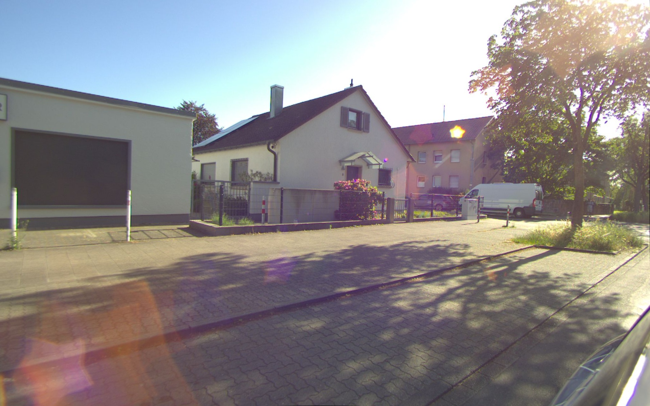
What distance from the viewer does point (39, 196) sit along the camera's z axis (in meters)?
8.71

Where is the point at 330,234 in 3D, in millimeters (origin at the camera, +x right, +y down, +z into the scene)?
(288, 992, 9887)

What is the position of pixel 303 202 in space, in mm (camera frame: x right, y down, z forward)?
(-592, 105, 11879)

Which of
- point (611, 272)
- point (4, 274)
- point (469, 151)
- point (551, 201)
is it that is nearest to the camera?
point (4, 274)

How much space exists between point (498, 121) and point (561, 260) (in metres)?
7.00

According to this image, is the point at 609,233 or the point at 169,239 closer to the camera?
the point at 169,239

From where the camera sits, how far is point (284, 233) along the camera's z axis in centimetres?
946

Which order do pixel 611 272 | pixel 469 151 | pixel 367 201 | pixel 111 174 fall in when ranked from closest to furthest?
pixel 611 272
pixel 111 174
pixel 367 201
pixel 469 151

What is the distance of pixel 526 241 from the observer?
10088 mm

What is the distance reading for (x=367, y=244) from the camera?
8600 millimetres

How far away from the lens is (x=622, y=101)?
37.3 feet

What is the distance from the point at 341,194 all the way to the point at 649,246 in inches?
398

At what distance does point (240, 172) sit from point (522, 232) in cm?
1088

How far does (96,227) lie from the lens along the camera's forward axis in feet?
29.7

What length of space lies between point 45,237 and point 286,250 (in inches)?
207

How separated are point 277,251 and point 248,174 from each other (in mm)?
6144

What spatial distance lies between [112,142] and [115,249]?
4.53m

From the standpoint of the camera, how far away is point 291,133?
45.0 feet

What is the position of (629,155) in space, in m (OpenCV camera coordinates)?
(26.33, -3.60, 28.69)

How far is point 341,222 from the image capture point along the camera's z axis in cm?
1170

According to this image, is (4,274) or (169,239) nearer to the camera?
(4,274)

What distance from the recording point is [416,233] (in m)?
10.8

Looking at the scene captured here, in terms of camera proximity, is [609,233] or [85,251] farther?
[609,233]
